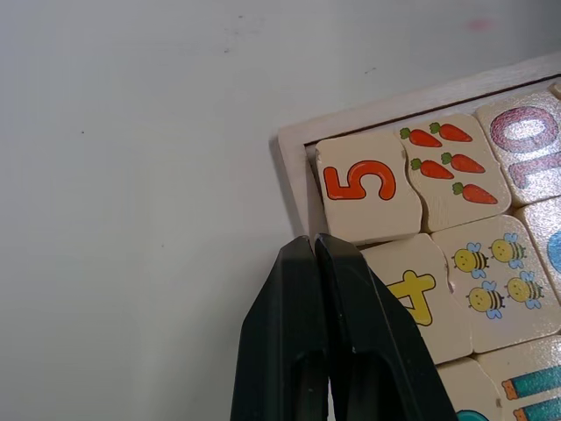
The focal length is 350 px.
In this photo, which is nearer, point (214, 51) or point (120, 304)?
point (120, 304)

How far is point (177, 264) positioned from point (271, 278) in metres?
0.04

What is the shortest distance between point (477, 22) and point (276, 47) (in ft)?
0.24

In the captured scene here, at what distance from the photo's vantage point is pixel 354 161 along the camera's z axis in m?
0.11

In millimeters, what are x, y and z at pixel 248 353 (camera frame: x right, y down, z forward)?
(-6, 26, 63)

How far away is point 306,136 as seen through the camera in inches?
4.63

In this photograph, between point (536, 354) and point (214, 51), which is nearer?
point (536, 354)

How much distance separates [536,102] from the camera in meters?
0.11

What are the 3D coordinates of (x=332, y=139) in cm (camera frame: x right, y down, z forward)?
(1.7, -2.3, 11.7)

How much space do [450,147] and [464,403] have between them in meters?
0.07

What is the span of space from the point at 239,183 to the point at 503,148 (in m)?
0.09

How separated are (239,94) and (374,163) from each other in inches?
2.12

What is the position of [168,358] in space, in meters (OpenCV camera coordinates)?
(-0.034, 0.045, 0.104)

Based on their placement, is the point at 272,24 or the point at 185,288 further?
the point at 272,24

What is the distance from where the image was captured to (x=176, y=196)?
0.12m

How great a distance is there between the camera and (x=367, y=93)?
0.12 metres

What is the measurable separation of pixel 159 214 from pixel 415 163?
0.09 meters

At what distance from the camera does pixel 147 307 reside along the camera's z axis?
108 mm

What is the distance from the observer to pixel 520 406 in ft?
0.30

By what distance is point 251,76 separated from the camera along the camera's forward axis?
126 millimetres

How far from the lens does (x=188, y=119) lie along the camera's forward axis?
123 mm
